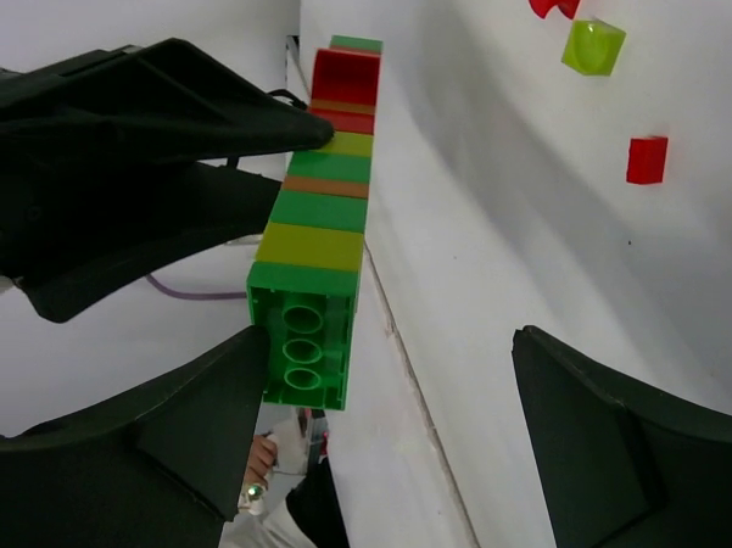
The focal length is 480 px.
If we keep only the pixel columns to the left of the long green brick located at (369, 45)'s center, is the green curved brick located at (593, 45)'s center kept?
No
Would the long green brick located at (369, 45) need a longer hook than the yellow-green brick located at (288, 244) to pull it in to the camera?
Yes
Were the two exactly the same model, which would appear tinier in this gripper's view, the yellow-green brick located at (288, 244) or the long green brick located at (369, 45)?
The long green brick
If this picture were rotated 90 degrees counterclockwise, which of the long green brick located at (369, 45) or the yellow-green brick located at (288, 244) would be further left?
The long green brick
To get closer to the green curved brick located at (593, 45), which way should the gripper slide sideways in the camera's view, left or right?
Right
